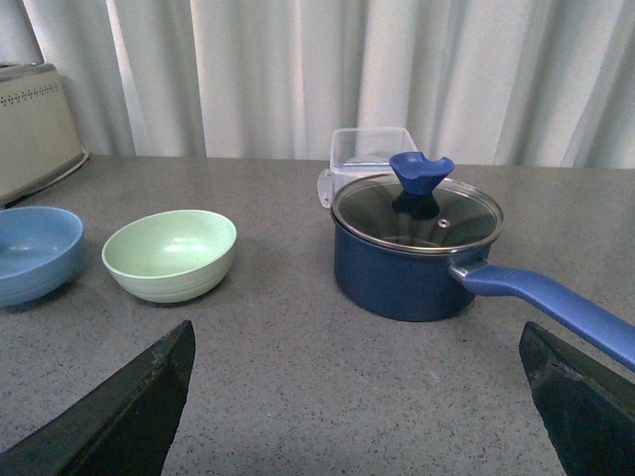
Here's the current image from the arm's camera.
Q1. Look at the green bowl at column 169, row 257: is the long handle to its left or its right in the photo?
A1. right

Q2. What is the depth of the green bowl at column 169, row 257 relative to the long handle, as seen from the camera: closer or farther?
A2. farther

